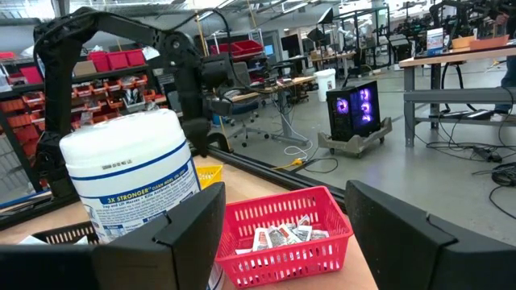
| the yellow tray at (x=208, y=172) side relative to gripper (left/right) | Left. |
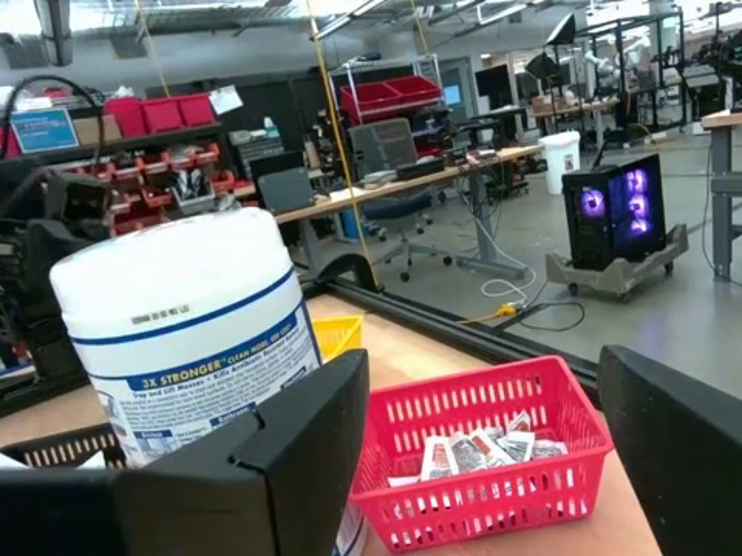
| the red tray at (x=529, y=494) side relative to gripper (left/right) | Right. |
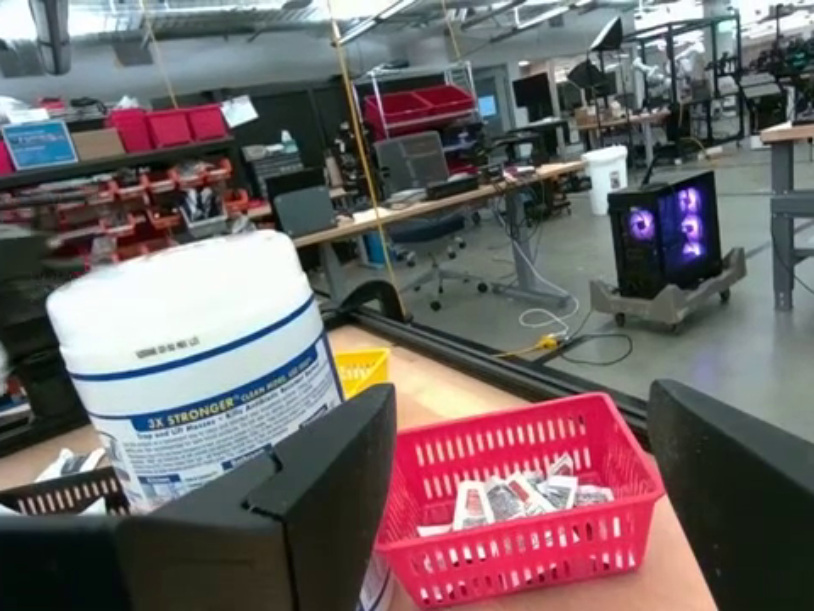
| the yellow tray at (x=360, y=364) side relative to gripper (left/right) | Left. |
